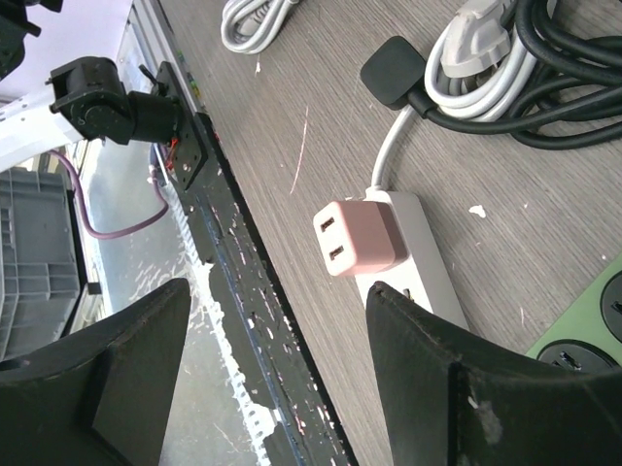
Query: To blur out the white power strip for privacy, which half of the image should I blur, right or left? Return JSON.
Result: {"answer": "right"}
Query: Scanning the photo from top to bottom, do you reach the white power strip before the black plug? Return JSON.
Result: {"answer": "no"}
